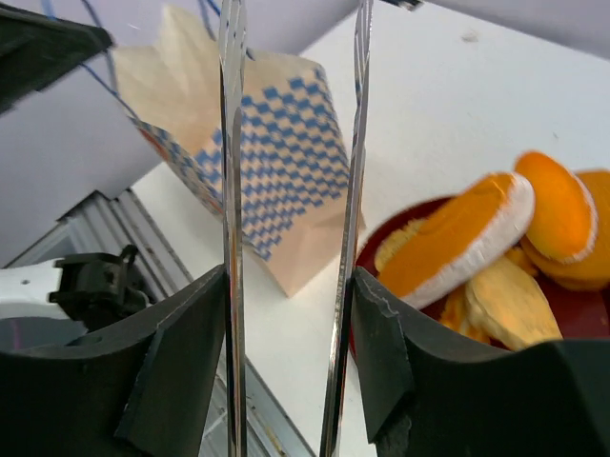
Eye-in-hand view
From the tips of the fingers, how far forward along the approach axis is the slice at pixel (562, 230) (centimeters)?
13.2
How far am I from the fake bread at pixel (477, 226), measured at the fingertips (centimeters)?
26.7
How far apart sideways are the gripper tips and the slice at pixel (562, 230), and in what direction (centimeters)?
right: 23.7
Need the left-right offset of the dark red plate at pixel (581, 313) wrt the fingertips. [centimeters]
right: 31.4
